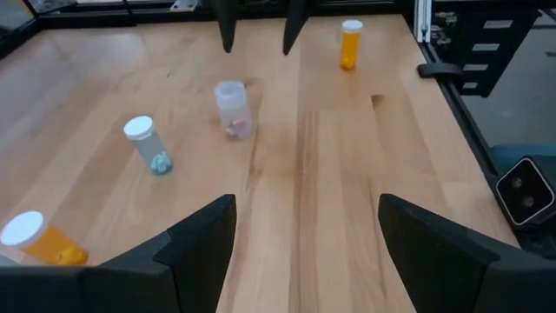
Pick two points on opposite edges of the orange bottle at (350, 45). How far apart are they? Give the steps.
Actual size ≈ 6.4 cm
Edge pixels: (350, 70), (352, 20)
Size in pixels = √((352 − 350)² + (70 − 20)²) = 50 px
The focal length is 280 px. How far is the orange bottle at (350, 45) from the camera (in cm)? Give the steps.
Depth = focal length × actual size ÷ size in pixels = 280 × 6.4 ÷ 50 = 35.8 cm
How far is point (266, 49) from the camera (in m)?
0.457
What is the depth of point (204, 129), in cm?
34.0
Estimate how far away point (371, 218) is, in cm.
24.8
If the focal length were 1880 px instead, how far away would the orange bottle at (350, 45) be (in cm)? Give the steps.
Depth = focal length × actual size ÷ size in pixels = 1880 × 6.4 ÷ 50 = 240.6 cm
